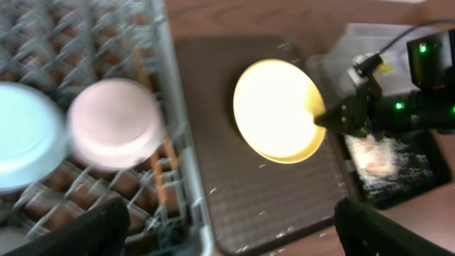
Could you estimate how far the dish rack at (73, 42) is from the fingertips of the gripper? Roughly is fine. Reply in plain English.
40 centimetres in a straight line.
Which way is the white bowl at (33, 135) from the gripper, left or right? Reply in plain English.
The white bowl at (33, 135)? left.
how far left or right do the fingers have to go to be in line with the yellow plate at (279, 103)
Roughly is fine. Reply in plain English.
Approximately 10 centimetres to the right.
How far ahead of your fingertips is the yellow plate, counting only the way the gripper faces? Roughly is fine. Reply in plain English.
Approximately 37 centimetres.
